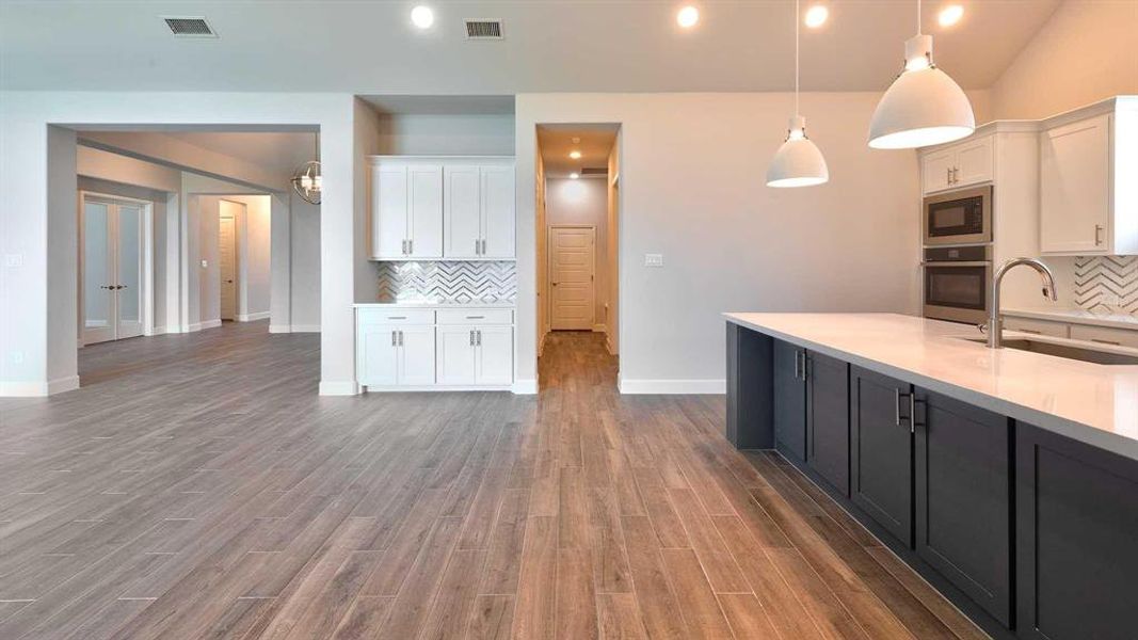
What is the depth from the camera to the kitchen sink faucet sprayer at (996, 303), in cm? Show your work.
Opposite edges: (986, 333), (1053, 277)
Physical size across the view ≈ 33.1 cm
Size in pixels = √((1053 - 986)² + (333 - 277)²) = 87 px
Focal length ≈ 590 px
Depth = focal length · physical size / size in pixels = 590 · 33.1 / 87 = 224.5 cm
